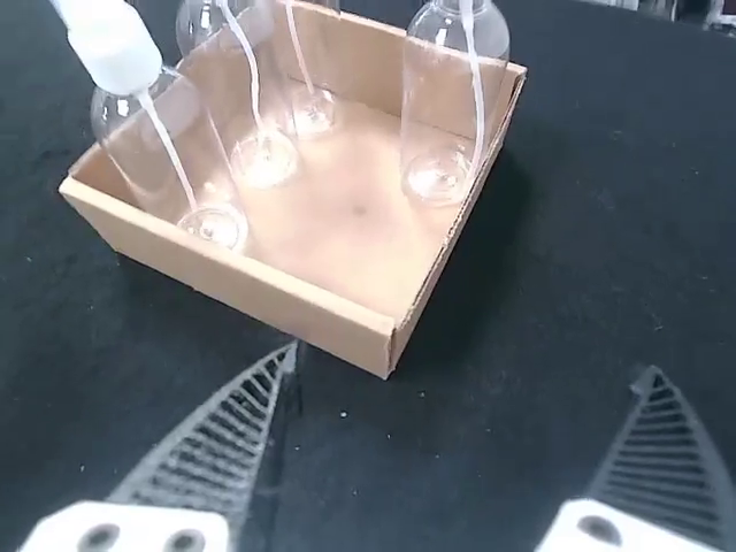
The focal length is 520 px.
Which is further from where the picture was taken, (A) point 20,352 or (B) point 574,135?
(B) point 574,135

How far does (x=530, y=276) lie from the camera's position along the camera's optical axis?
9.76 inches

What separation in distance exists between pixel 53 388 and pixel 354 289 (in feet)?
0.459

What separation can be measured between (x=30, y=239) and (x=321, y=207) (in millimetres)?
149

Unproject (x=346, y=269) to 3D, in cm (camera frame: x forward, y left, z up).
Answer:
(25.3, 0.7, 0.0)

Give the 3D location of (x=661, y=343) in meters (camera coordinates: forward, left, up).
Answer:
(0.229, -0.132, -0.032)

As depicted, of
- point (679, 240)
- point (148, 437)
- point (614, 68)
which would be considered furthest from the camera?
point (614, 68)

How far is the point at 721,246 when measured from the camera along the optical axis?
252 mm

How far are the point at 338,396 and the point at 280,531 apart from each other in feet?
0.183

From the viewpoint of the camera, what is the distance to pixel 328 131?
0.296 meters

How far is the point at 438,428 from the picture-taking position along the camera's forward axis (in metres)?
0.216

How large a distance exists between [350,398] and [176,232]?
0.099 meters

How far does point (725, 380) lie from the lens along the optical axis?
22.0 centimetres

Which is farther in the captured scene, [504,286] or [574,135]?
[574,135]

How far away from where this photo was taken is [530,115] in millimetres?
299

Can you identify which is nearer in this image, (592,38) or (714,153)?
(714,153)

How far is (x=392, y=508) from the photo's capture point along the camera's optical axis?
202mm

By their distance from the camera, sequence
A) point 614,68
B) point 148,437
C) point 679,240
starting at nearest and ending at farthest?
1. point 148,437
2. point 679,240
3. point 614,68

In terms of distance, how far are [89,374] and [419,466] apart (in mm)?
149

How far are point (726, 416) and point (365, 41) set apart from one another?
240mm

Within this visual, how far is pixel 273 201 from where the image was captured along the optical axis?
0.274 meters

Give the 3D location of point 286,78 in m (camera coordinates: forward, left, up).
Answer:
(0.295, 0.042, 0.109)

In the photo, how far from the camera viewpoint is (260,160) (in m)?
0.281
